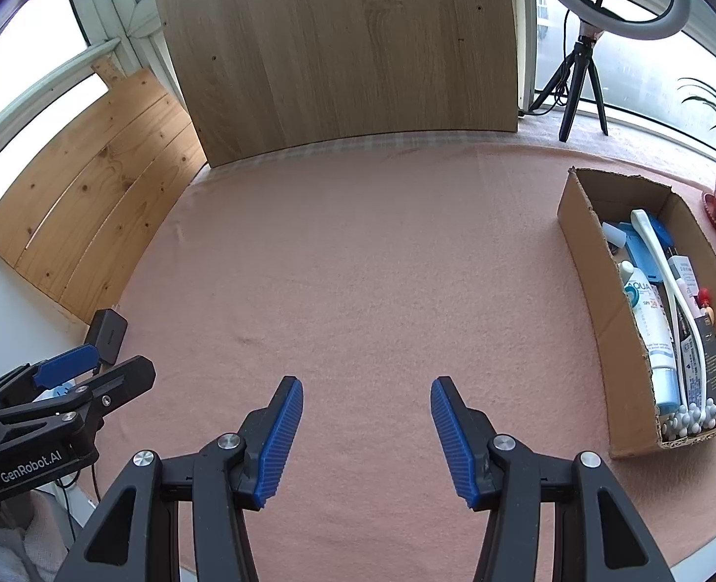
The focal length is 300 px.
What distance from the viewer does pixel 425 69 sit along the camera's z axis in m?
0.347

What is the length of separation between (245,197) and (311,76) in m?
0.213

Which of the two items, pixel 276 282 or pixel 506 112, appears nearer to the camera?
pixel 276 282

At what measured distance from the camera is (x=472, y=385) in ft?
0.668

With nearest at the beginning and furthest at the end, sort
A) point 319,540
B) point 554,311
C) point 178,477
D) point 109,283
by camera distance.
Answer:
point 178,477, point 319,540, point 554,311, point 109,283

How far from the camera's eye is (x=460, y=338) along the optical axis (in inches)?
8.93

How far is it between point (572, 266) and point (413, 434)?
213 mm

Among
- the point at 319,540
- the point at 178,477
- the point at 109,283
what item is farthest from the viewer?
the point at 109,283

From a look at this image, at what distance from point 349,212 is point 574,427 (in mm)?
305

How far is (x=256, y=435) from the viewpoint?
0.255 ft

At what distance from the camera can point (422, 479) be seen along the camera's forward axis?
0.174 meters

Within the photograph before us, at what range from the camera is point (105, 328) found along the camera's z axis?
28.5 cm

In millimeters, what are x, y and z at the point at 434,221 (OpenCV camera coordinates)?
(78, -72, 302)

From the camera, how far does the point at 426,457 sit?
182 mm

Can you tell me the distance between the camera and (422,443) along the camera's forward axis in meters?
0.189

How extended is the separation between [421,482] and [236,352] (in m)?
0.193

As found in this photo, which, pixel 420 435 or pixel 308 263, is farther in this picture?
pixel 308 263

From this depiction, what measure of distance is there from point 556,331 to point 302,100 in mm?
462

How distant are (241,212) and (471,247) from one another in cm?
29.9

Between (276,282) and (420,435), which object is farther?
(276,282)

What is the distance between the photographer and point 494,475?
0.062m

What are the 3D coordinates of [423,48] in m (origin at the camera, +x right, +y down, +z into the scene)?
(0.090, -0.346, 0.324)

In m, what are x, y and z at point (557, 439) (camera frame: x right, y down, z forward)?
(0.143, 0.105, 0.164)
